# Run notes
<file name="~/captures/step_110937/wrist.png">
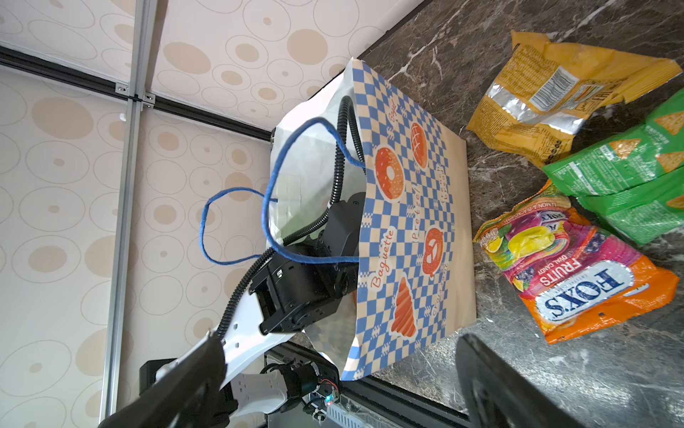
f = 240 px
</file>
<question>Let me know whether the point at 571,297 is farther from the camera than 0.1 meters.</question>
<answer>yes</answer>
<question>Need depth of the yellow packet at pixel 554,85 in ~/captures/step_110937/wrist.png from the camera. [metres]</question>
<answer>~0.292 meters</answer>
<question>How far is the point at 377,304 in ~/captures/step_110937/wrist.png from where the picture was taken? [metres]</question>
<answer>~0.200 meters</answer>
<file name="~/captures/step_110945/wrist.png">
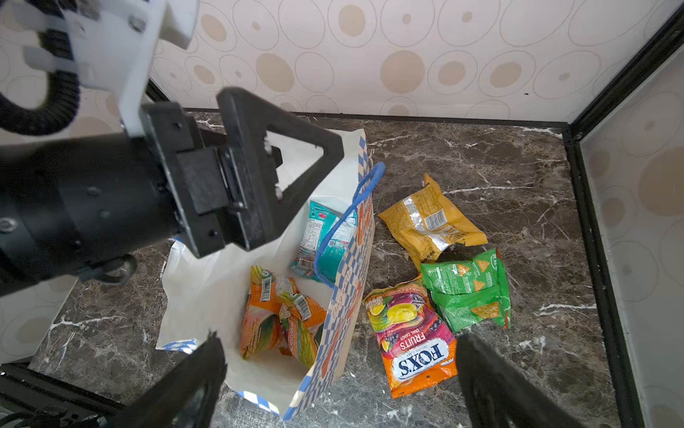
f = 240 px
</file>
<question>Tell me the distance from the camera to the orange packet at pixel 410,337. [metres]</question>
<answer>~0.409 meters</answer>
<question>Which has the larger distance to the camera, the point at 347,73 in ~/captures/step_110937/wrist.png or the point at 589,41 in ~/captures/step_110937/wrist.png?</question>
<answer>the point at 589,41 in ~/captures/step_110937/wrist.png</answer>
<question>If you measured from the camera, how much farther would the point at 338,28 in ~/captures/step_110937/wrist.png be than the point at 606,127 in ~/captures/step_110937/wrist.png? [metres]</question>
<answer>~0.283 meters</answer>
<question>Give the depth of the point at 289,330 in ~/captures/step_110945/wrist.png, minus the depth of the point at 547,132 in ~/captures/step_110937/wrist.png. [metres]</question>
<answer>0.082 meters</answer>
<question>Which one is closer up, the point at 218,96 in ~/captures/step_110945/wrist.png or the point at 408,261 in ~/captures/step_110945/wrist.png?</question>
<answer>the point at 218,96 in ~/captures/step_110945/wrist.png</answer>
